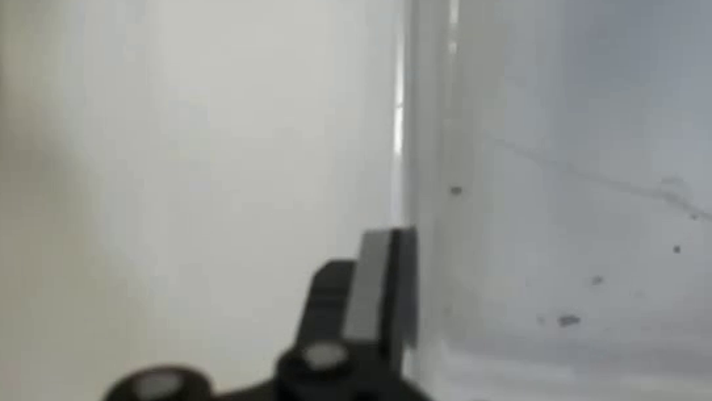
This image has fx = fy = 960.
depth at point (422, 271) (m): 0.238
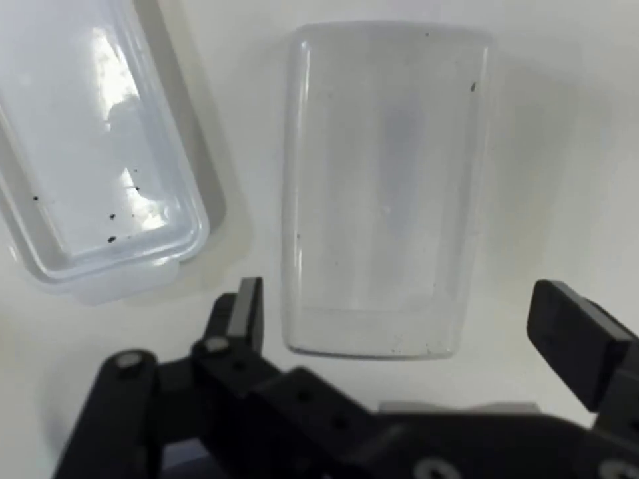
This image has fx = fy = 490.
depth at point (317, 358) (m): 0.286
